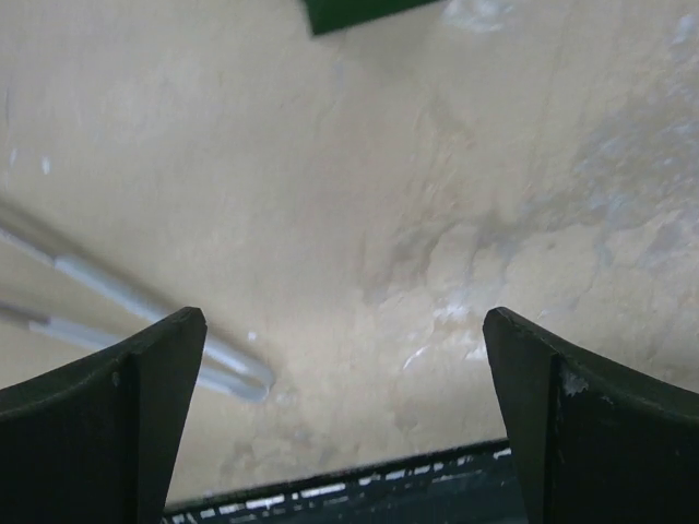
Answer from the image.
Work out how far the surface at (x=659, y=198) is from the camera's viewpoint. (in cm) roughly 26.5 centimeters
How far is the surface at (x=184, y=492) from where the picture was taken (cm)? roughly 30.6 centimeters
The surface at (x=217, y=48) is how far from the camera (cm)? roughly 27.4 centimeters
